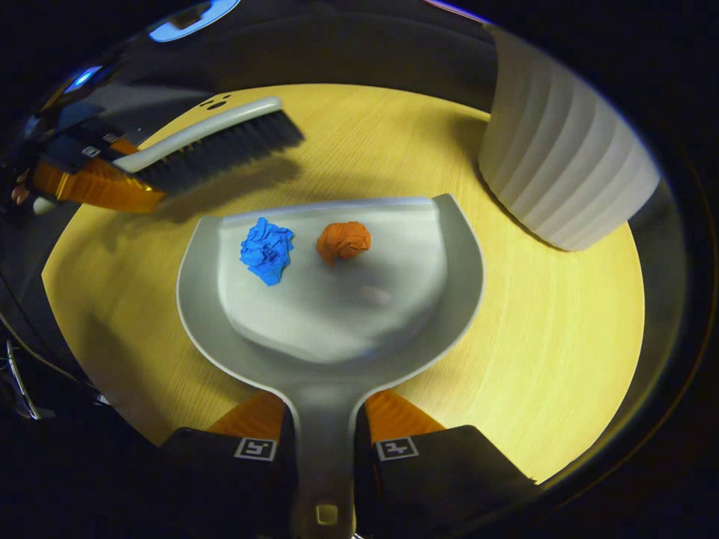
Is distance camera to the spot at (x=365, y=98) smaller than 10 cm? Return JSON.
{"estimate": false}

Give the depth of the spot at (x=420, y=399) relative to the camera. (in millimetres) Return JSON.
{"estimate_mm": 129}

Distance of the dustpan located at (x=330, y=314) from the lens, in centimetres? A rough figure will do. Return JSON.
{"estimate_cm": 15}

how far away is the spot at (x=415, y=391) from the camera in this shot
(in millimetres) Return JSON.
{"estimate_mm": 131}

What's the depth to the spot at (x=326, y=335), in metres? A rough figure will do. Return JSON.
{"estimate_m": 0.15}

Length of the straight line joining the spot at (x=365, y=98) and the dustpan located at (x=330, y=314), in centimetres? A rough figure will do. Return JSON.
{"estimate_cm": 39}

